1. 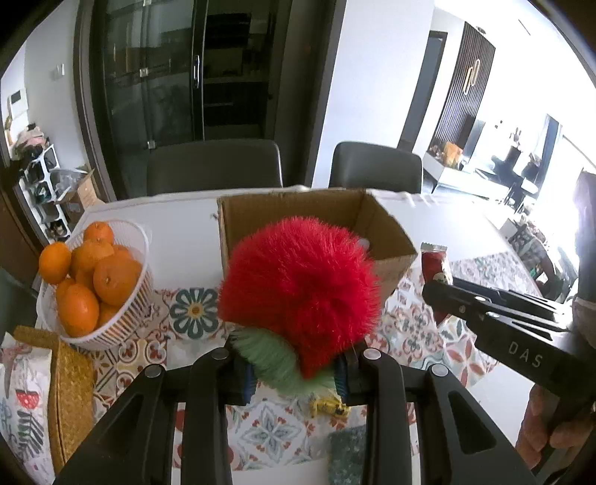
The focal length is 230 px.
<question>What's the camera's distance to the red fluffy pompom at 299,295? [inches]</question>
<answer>About 3.1 inches.</answer>
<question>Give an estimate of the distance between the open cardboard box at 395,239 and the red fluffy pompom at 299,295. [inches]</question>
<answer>About 10.7 inches.</answer>
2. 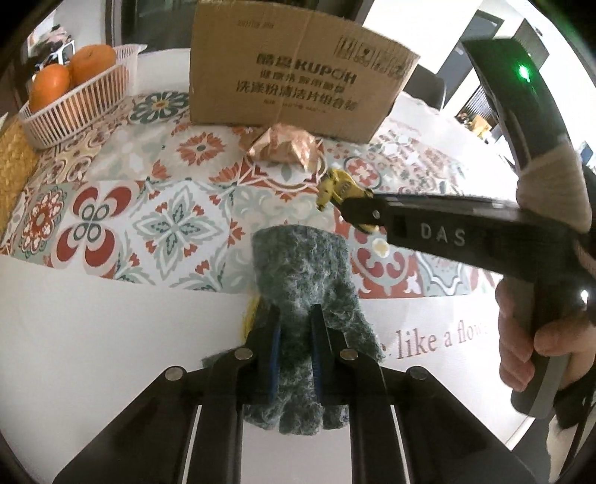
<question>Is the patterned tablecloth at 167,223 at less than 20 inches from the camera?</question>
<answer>Yes.</answer>
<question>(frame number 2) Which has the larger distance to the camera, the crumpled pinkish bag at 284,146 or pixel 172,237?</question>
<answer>The crumpled pinkish bag at 284,146.</answer>
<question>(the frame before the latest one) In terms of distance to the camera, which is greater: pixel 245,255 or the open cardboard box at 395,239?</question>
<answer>The open cardboard box at 395,239.</answer>
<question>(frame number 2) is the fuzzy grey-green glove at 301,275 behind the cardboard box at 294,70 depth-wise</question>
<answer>No.</answer>
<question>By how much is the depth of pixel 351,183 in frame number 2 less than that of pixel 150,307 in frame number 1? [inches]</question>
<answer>6.4 inches.</answer>
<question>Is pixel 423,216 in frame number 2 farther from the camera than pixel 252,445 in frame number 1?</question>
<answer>No.</answer>
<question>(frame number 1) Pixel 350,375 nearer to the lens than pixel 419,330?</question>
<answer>Yes.</answer>
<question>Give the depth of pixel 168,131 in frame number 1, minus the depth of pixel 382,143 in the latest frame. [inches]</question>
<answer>33.3 inches.</answer>
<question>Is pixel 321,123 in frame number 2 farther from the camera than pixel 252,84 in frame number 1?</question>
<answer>No.</answer>
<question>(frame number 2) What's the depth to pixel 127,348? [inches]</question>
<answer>About 4.8 inches.</answer>
